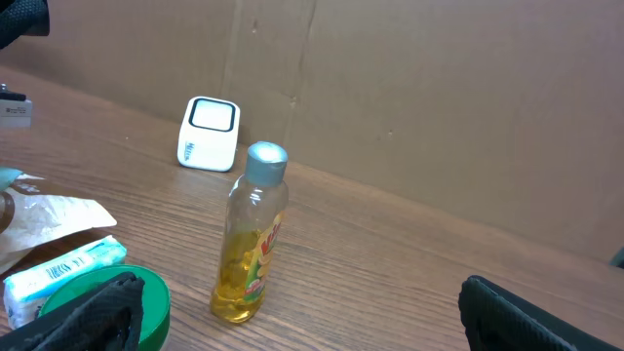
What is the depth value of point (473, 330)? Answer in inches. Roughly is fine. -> 3
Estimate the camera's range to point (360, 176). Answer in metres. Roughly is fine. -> 0.64
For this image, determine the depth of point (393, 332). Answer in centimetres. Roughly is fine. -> 32
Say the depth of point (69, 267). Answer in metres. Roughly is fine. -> 0.24
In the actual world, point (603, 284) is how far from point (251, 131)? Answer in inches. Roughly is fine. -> 27
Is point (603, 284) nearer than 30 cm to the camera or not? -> no
